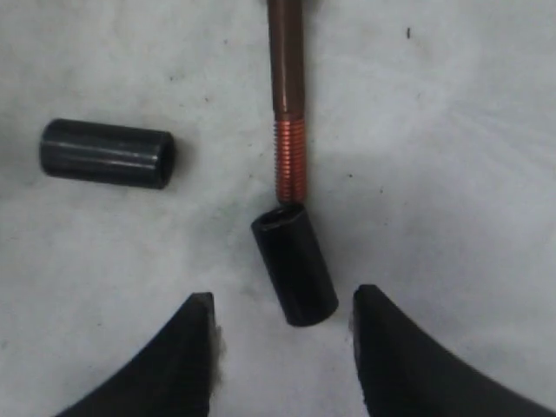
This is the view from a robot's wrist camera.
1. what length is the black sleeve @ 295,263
Around 3.9 centimetres.
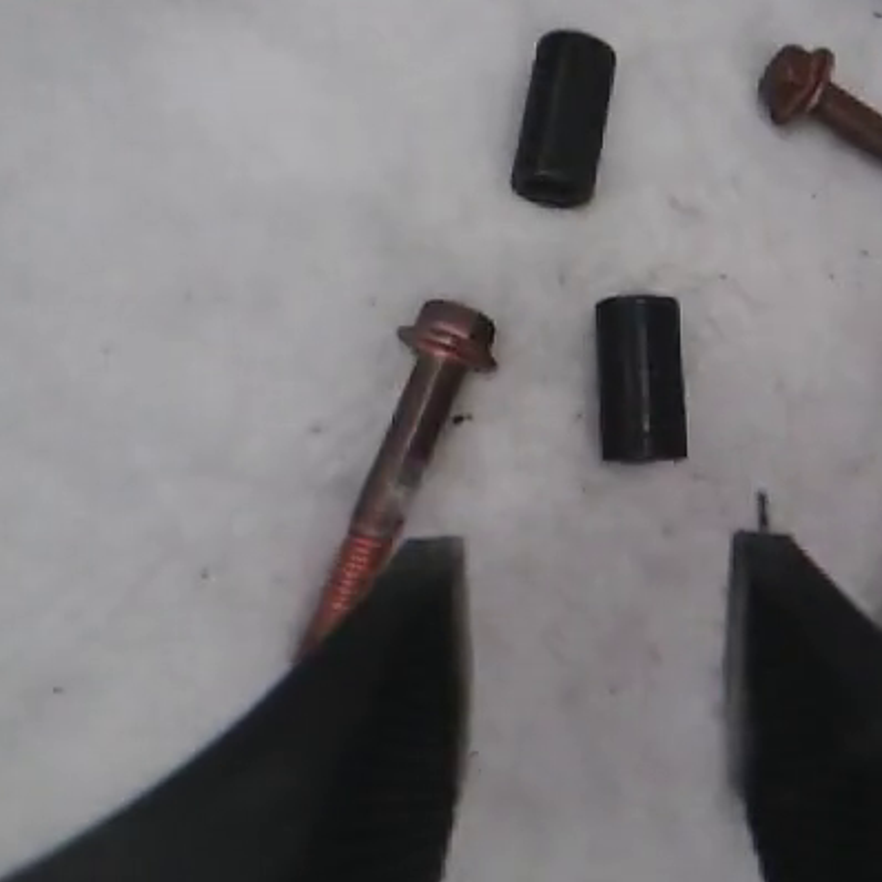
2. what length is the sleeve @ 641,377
Around 3.4 centimetres.
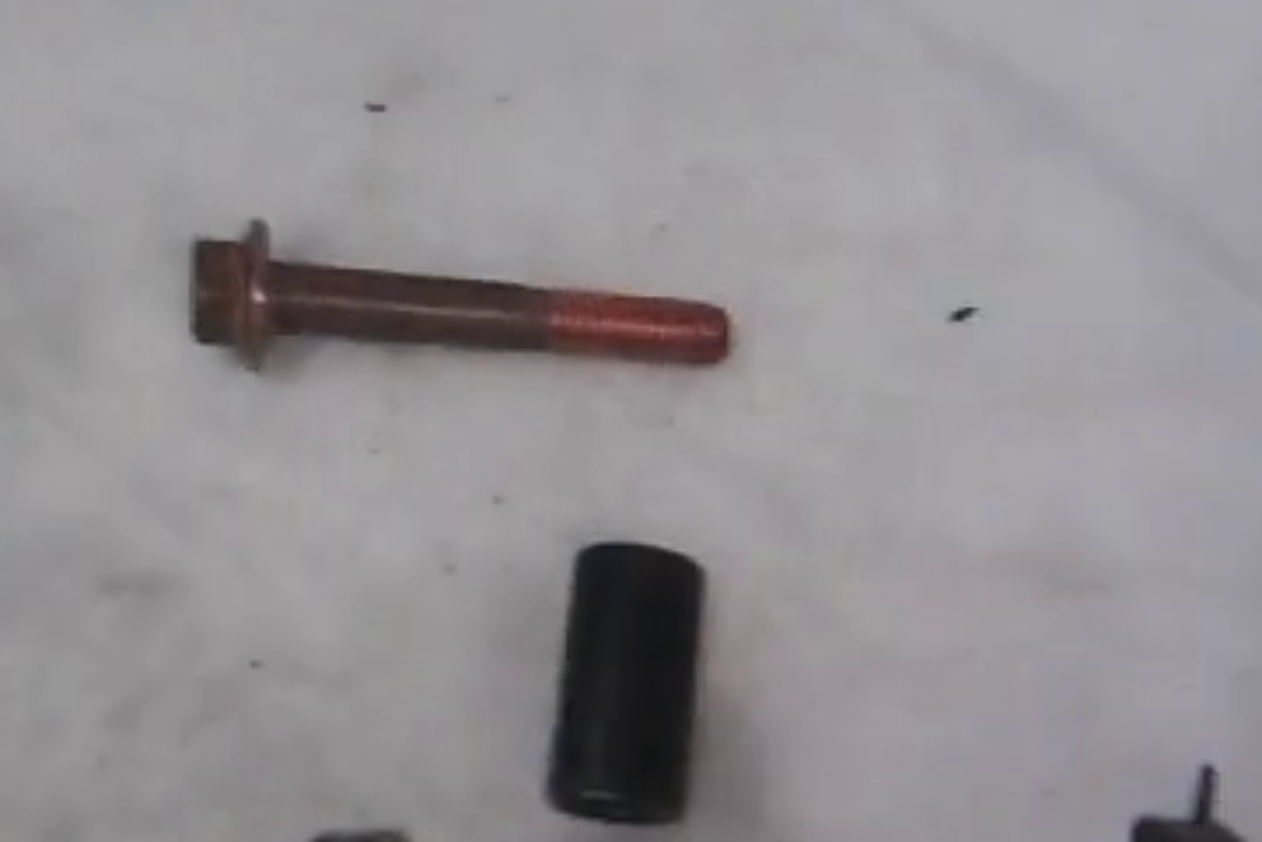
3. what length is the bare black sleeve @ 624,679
Around 3.6 centimetres.
